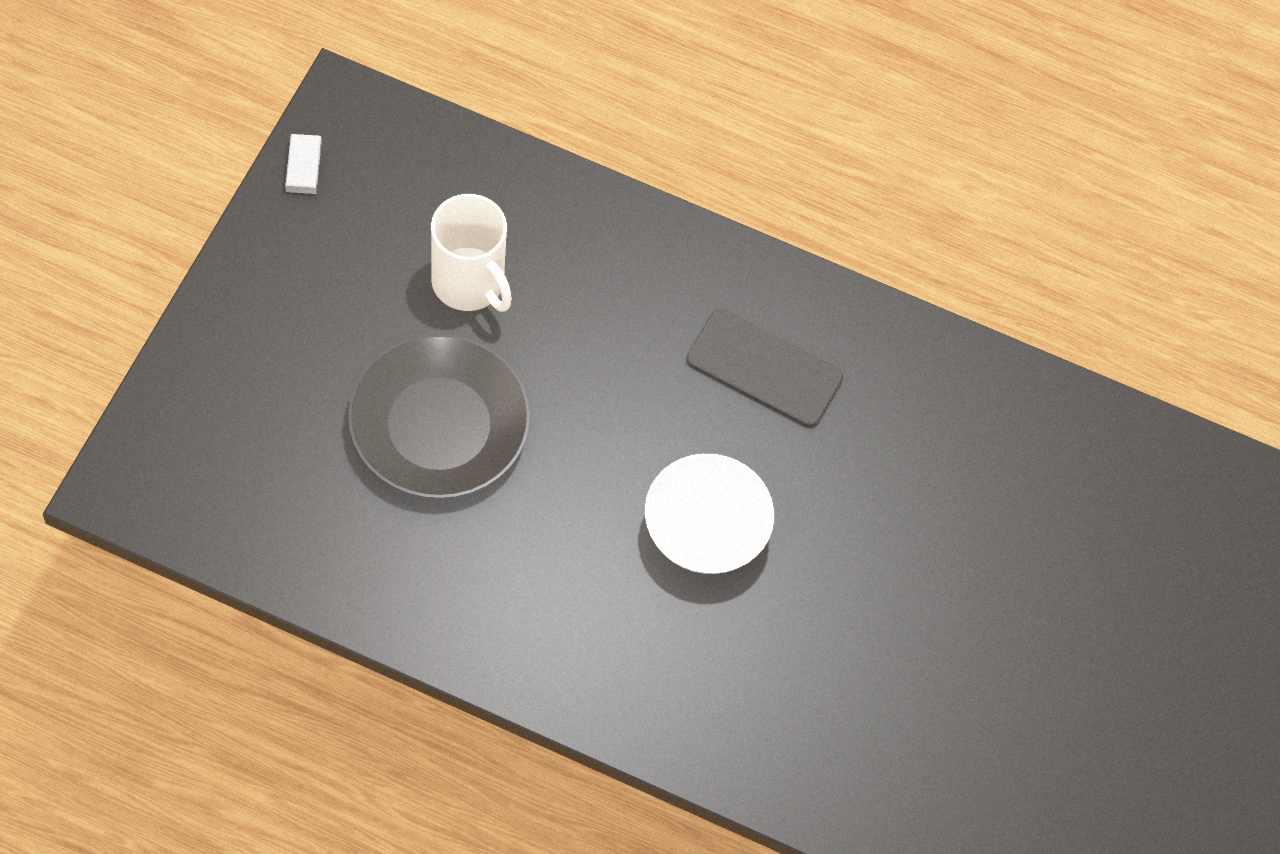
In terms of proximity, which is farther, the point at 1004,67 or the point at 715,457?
the point at 1004,67

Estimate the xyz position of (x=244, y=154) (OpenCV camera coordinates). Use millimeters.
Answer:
(-558, -384, 3713)

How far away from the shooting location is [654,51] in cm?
383.6

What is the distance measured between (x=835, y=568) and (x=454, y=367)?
1.490ft

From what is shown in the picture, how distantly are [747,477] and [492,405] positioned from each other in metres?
0.28

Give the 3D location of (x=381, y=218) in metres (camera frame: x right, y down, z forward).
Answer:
(-0.281, -0.227, 2.866)

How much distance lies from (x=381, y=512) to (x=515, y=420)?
0.559 ft

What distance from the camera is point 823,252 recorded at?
371.4 centimetres

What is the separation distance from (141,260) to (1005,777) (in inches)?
61.25

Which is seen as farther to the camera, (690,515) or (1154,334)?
(1154,334)

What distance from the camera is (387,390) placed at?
9.082 feet

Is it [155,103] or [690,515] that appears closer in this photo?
[690,515]

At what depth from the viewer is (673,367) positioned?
2814 millimetres

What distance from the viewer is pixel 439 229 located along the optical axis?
2.78 metres

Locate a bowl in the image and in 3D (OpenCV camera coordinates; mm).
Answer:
[709, 513], at (72, 90, 2740)

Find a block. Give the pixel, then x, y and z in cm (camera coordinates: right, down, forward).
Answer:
(303, 164), at (-36.7, -28.6, 286.8)

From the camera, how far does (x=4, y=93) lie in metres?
3.73

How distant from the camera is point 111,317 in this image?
3.59 meters

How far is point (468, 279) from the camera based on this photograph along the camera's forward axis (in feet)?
9.06
